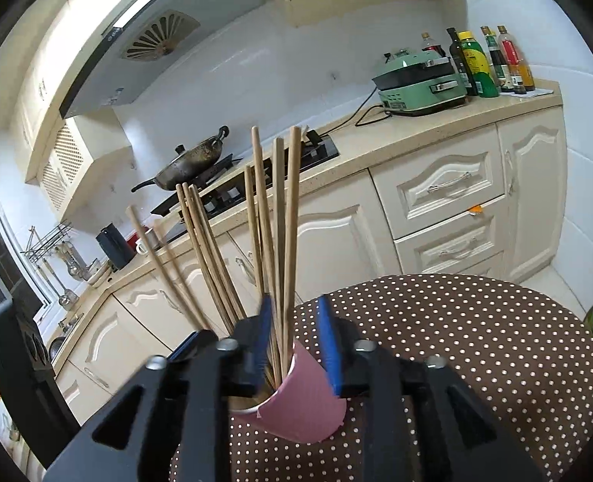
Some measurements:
Looking at the surface at (263,417) and the surface at (108,328), what sits nearer the lens is the surface at (263,417).
The surface at (198,297) sits 79.3 cm from the camera.
The distance between the lens and the surface at (190,52) is 76.7 cm.
In camera coordinates, the surface at (220,148) has a depth of 82.9 cm.
